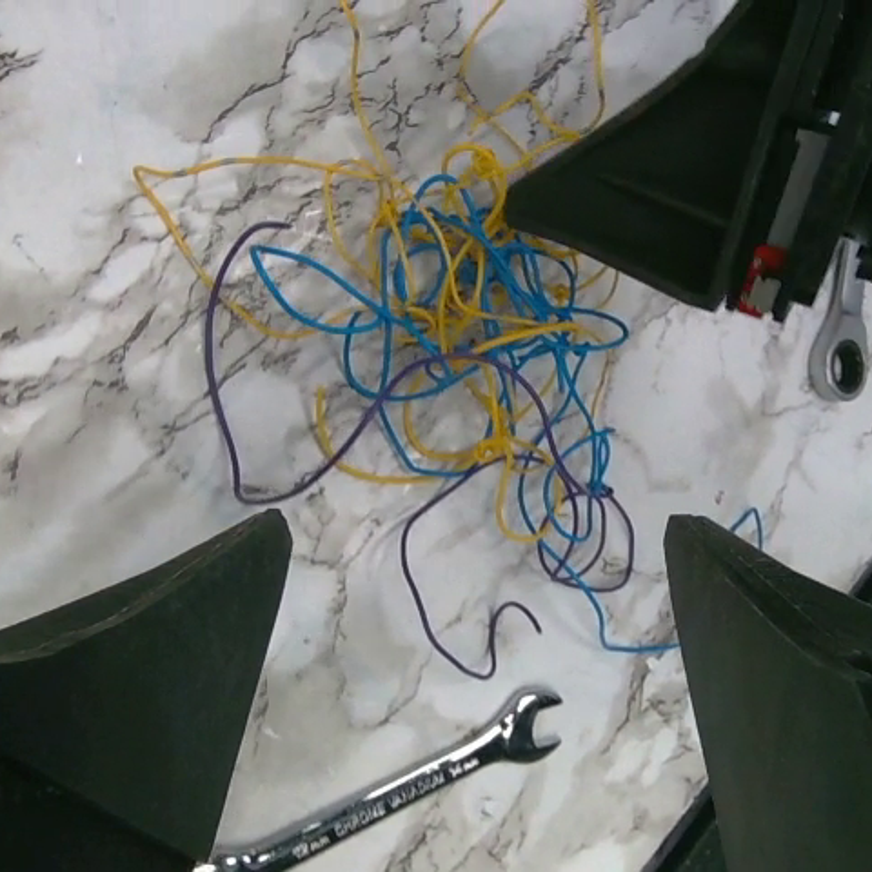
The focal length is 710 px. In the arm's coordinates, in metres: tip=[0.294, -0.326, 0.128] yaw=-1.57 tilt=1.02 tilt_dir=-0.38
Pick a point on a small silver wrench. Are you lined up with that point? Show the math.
Small silver wrench: pixel (840, 355)
Where the gripper would land if lowered vertically: (328, 510)
Gap right in the image ≈ 0.274 m
Gap up in the image ≈ 0.075 m
Image right, in the arm's axes = (cos(yaw), sin(yaw)) = (cos(-1.57), sin(-1.57)) = (0.001, -1.000)
Image up, in the arm's axes = (-sin(yaw), cos(yaw)) = (1.000, 0.001)
Move = gap right × image right + gap up × image up = 0.274 × (0.001, -1.000) + 0.075 × (1.000, 0.001) = (0.075, -0.274) m
New position = tip + move = (0.294, -0.326) + (0.075, -0.274) = (0.369, -0.600) m
Length of the move = √(0.075² + (-0.274)²) = 0.284 m
Lined up (within 0.02 m)? 0.284 ≥ 0.02, so no
